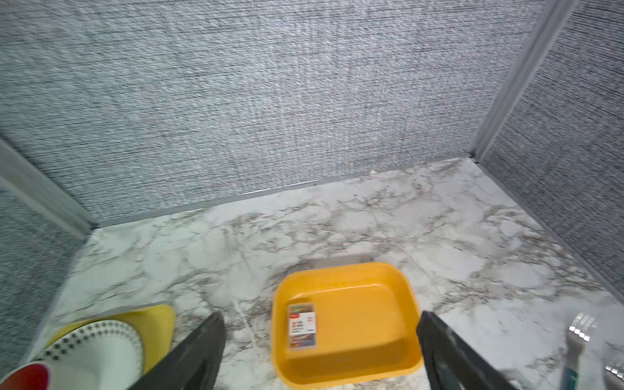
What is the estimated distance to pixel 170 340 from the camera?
0.386 meters

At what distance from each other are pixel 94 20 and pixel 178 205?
0.370 m

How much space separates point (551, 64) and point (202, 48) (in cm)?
76.3

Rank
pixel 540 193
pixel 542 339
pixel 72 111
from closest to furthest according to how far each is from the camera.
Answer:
pixel 542 339 → pixel 72 111 → pixel 540 193

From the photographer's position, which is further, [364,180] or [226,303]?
[364,180]

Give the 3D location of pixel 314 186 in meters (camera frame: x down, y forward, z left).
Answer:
(-0.033, 0.626, 0.011)

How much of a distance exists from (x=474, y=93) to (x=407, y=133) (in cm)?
21.4

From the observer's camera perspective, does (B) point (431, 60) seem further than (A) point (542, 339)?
Yes

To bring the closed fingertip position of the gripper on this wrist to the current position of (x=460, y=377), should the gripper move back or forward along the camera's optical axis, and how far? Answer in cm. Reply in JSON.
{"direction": "back", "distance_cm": 3.0}

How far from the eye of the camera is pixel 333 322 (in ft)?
1.324

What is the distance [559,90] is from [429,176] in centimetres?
31.5

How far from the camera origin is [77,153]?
47.9 centimetres

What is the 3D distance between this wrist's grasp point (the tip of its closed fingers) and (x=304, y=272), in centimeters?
32.8

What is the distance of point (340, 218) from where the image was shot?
55.1cm

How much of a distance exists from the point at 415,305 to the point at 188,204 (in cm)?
57.8

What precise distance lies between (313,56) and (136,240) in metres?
0.578

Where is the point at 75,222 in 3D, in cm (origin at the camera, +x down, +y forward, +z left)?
(5.6, 54.8, 61.2)

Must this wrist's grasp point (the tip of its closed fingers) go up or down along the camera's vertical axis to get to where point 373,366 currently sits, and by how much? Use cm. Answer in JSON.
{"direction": "down", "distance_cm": 21.1}

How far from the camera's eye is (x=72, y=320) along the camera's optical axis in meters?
0.411

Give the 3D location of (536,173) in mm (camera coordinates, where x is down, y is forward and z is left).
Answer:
(-63, 575, -575)

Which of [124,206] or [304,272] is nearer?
[304,272]

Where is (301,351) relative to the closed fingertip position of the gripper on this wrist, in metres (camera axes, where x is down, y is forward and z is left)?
(0.196, 0.279, 0.030)

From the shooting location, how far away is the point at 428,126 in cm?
69.5

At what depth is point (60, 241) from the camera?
1.737ft

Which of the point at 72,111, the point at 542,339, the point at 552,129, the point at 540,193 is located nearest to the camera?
the point at 542,339

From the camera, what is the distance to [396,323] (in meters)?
0.401

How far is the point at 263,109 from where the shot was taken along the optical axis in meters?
0.536
